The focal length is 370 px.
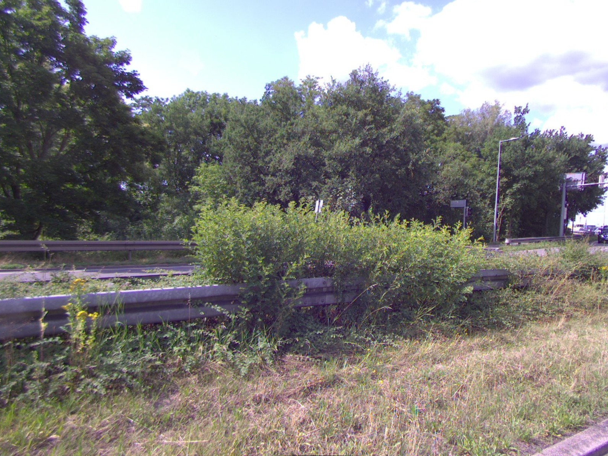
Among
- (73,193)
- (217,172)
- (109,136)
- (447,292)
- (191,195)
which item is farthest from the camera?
(191,195)

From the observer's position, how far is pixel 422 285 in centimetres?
458

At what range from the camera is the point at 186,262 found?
374 centimetres

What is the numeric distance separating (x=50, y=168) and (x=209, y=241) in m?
13.6

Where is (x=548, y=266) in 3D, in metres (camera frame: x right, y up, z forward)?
(4.31, -0.64, 6.40)

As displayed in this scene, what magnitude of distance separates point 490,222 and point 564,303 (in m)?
31.1

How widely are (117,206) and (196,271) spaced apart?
14032 millimetres

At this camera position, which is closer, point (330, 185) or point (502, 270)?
point (502, 270)

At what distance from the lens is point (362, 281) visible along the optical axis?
4.30 metres

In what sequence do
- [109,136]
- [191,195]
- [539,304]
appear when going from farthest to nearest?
[191,195] > [109,136] > [539,304]

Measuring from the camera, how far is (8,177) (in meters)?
14.6

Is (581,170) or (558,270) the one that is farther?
(581,170)

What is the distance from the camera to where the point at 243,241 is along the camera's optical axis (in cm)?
359

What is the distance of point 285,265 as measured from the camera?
364 cm

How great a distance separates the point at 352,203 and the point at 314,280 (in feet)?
52.9

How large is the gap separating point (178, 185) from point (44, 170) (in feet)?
87.2

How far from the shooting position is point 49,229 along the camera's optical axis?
46.3 ft

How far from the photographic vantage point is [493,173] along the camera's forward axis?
116 feet

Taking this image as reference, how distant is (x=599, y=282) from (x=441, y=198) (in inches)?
914

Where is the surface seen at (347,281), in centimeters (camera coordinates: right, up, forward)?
(49, -57, 415)

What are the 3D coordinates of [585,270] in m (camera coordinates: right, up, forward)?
(5.32, -0.77, 6.85)

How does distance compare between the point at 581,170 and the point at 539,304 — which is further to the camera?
the point at 581,170

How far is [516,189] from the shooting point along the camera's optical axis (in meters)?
33.1
